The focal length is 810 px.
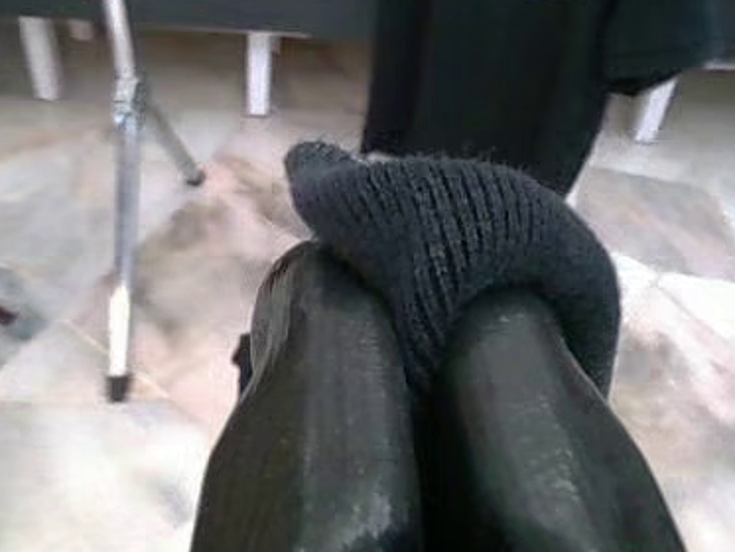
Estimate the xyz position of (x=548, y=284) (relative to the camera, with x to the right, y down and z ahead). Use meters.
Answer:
(0.018, 0.001, 0.079)

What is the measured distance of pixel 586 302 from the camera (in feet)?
0.27

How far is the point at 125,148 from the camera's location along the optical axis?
0.95 metres

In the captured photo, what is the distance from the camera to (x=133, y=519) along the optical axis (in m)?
0.90

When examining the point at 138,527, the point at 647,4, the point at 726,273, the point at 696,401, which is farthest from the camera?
the point at 726,273

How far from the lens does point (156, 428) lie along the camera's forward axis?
38.71 inches

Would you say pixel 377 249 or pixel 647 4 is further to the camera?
pixel 647 4

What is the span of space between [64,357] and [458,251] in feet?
3.47

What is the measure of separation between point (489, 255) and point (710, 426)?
43.04 inches

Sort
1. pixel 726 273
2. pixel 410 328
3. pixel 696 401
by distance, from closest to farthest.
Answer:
pixel 410 328, pixel 696 401, pixel 726 273

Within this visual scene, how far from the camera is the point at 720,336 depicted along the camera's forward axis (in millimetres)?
1182

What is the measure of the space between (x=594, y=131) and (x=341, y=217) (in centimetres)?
80.8

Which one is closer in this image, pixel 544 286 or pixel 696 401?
pixel 544 286

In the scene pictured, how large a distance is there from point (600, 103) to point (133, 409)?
2.144 ft

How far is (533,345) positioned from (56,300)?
1.14m

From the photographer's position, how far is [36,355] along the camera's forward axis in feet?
3.43

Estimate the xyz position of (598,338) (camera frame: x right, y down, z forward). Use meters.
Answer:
(0.024, 0.006, 0.086)

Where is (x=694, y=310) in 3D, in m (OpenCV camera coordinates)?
(0.488, 0.050, 1.215)

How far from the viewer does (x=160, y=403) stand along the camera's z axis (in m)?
1.01

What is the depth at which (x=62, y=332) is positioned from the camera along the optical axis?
107.9 cm

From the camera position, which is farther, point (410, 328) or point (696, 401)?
point (696, 401)

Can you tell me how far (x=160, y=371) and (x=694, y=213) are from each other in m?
0.93

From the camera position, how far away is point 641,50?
701 mm
